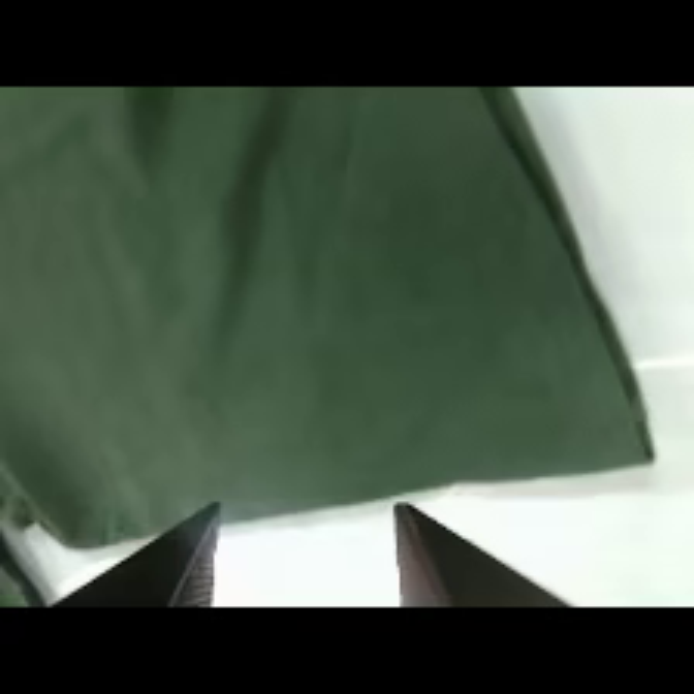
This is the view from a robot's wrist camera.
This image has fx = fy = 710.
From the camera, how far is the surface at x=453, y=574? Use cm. Maybe 14.7 centimeters.
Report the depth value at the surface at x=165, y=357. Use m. The depth is 0.322 meters.
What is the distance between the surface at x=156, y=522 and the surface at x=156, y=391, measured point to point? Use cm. approx 8.0 centimeters
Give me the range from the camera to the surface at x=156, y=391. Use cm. The camera is 33.4 centimeters from the surface at x=156, y=391.
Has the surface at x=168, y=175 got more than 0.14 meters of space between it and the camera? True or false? true
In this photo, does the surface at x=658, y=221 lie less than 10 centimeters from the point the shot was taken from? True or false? false
